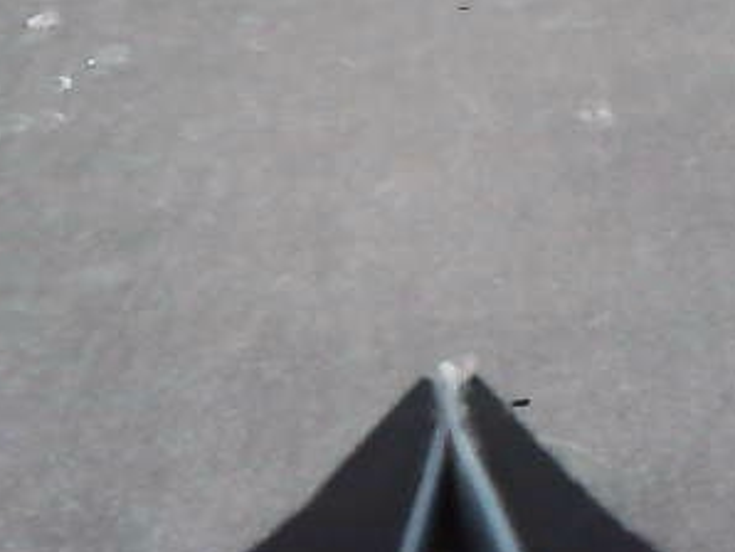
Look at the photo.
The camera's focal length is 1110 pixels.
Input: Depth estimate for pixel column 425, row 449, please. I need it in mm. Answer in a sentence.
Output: The camera sees pixel column 425, row 449 at a depth of 107 millimeters.
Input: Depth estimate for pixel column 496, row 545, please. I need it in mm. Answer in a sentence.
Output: The camera sees pixel column 496, row 545 at a depth of 94 millimeters.
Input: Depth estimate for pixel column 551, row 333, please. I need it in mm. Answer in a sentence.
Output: The camera sees pixel column 551, row 333 at a depth of 313 millimeters.
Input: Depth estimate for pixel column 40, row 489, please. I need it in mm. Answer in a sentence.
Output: The camera sees pixel column 40, row 489 at a depth of 283 millimeters.
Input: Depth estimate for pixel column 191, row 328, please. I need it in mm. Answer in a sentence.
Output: The camera sees pixel column 191, row 328 at a depth of 326 millimeters.
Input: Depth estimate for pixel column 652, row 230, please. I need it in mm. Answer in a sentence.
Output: The camera sees pixel column 652, row 230 at a depth of 347 millimeters.
